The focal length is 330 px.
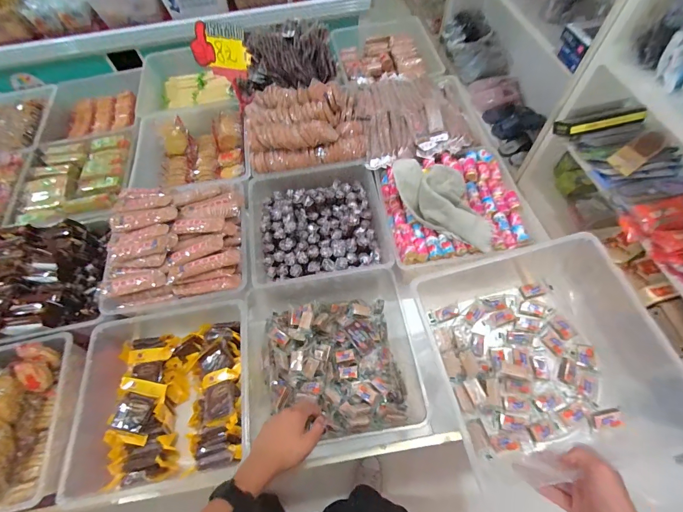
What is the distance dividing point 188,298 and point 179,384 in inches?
7.20

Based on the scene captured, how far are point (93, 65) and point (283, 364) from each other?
1530 millimetres

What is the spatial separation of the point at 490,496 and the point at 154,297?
1.113m

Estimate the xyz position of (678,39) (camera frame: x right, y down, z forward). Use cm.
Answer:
(88.5, -56.9, 88.1)

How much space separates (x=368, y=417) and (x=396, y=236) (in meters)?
0.357

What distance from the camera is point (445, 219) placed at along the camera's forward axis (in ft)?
2.165

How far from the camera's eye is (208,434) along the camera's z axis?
0.629 meters

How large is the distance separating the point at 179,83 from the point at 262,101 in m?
0.394

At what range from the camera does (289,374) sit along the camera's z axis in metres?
0.637

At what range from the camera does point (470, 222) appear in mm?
650

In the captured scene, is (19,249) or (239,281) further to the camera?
(19,249)

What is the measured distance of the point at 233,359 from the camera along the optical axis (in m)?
0.681

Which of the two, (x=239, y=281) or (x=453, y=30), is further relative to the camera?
(x=453, y=30)

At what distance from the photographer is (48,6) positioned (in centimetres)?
117.6

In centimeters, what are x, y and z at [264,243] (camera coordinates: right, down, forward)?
(-17.9, -2.9, 77.4)

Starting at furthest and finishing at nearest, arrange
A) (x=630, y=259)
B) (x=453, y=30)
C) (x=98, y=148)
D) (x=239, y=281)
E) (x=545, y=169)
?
(x=453, y=30) → (x=545, y=169) → (x=630, y=259) → (x=98, y=148) → (x=239, y=281)

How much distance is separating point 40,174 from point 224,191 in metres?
0.526

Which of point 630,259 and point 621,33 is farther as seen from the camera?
point 630,259

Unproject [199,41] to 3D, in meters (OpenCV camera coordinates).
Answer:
(-0.310, -0.469, 0.731)

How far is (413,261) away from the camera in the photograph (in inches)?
26.24

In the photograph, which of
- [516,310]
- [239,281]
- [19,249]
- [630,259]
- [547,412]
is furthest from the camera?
[630,259]

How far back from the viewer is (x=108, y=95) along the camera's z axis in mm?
1030

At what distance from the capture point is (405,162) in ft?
2.257
